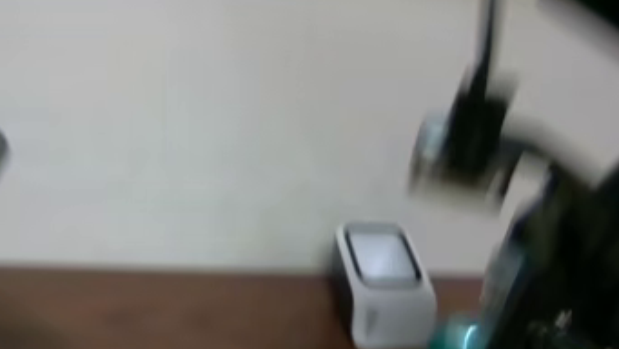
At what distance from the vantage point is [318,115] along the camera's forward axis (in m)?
0.683

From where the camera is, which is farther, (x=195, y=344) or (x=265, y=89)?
(x=265, y=89)

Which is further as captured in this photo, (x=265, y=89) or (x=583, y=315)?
(x=265, y=89)

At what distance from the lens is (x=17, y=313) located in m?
0.579

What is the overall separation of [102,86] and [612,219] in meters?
0.516

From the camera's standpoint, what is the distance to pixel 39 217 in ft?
2.133

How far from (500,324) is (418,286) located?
36.5 centimetres

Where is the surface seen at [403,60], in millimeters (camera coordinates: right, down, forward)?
(104, -129, 682)

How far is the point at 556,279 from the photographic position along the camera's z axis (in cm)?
24.7

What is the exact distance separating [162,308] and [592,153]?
1.826 ft

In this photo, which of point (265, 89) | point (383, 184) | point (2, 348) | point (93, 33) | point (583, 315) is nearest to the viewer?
point (583, 315)

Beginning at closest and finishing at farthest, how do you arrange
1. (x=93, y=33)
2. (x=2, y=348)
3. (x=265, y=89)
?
(x=2, y=348) < (x=93, y=33) < (x=265, y=89)

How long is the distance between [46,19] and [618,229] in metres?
0.545

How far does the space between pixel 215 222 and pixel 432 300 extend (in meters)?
0.258

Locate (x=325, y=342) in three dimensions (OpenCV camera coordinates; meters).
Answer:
(0.014, 0.171, 0.621)

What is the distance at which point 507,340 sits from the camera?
0.263m

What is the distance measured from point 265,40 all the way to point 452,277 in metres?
0.388

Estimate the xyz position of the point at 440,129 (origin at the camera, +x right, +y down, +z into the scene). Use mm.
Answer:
(52, -19, 250)

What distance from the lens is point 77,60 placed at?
59.8 centimetres

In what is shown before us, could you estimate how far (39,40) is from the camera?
1.908ft

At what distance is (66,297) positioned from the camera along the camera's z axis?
618mm

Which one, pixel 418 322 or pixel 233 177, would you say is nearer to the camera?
pixel 418 322

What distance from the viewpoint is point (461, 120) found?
0.810ft
